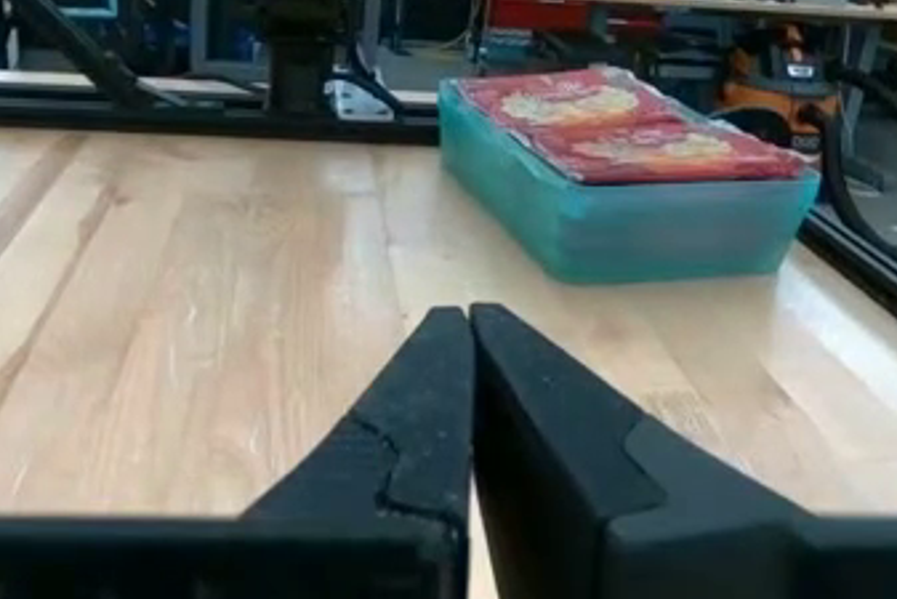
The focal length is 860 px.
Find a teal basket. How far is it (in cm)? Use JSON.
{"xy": [648, 230], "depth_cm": 51.9}
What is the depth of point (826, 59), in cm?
321.8
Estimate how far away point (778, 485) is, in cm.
36.4
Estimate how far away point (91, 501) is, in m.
0.325
